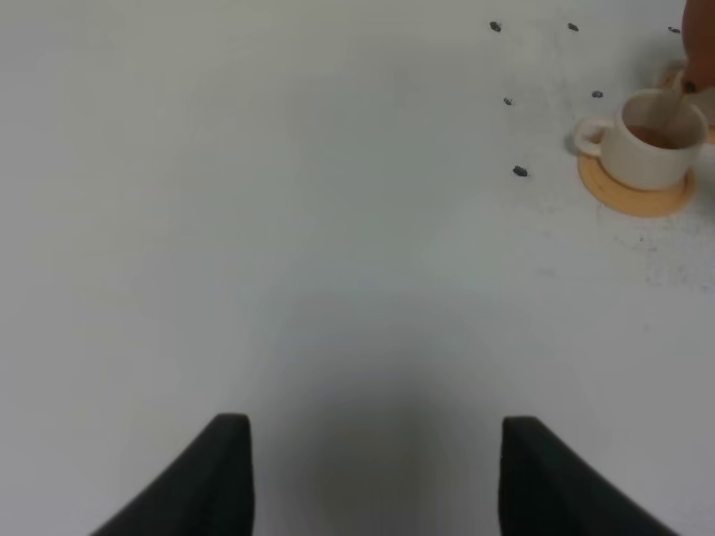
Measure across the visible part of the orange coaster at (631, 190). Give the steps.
Real size ≈ 6.8 cm
Edges: (582, 181), (690, 198)
Size in pixels = √((690 − 582)² + (198 − 181)²) = 109 px
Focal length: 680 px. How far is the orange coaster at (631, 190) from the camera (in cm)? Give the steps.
Depth = focal length × real size / size in pixels = 680 × 6.8 / 109 = 42.4 cm
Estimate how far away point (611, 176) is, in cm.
43.0
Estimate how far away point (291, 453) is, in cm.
33.2
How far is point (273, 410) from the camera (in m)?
0.343
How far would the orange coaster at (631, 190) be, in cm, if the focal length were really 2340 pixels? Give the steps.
Depth = focal length × real size / size in pixels = 2340 × 6.8 / 109 = 146.0 cm
